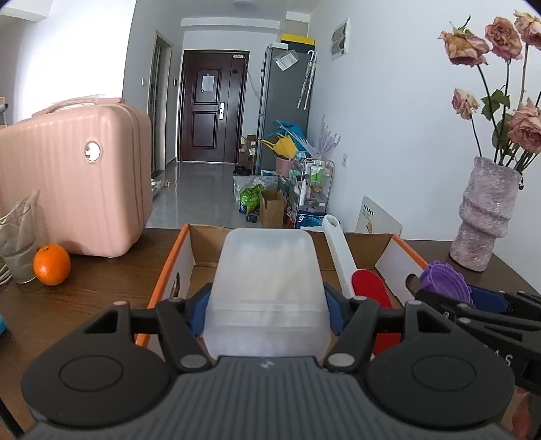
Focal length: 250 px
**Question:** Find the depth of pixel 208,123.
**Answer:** ~4.20 metres

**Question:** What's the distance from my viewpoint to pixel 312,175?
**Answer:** ~1.82 metres

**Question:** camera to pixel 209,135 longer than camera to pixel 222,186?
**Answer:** yes

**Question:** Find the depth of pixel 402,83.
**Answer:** ~0.99 metres

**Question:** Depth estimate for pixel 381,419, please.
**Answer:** ~0.04 metres

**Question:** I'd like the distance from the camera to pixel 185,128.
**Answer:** ~4.18 metres

